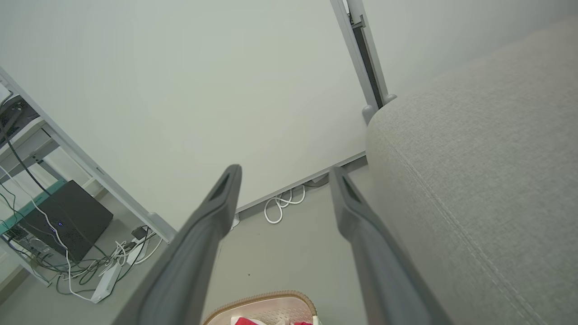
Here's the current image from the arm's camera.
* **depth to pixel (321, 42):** 24.9 in.
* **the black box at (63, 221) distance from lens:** 62.1 in.
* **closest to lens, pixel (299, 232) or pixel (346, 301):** Pixel (346, 301).
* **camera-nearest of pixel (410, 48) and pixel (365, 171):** Pixel (410, 48).
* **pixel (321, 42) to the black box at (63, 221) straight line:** 85.7 in.
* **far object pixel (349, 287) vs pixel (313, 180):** Pixel (313, 180).
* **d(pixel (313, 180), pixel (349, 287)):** 18.0 in.
